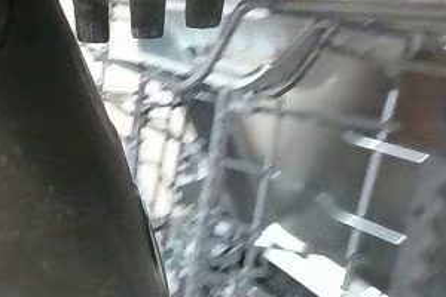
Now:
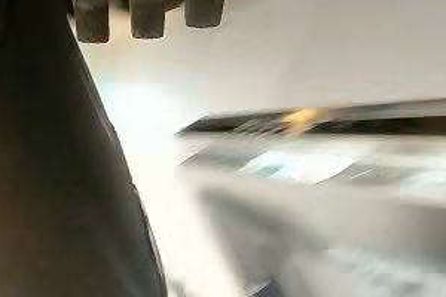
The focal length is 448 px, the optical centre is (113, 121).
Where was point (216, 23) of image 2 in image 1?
on the gripper
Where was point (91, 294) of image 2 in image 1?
on the gripper
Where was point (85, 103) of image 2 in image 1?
on the gripper
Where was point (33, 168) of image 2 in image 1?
on the gripper
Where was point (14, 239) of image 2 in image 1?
on the gripper
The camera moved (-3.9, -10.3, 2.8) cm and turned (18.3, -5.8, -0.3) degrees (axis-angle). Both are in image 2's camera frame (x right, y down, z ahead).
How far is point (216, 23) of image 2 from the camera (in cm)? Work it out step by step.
In image 1: it moves with the camera, so can't triangulate
Depth ≈ 16.4 cm
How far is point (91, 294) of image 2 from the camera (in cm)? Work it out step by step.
In image 1: it moves with the camera, so can't triangulate
Depth ≈ 8.6 cm
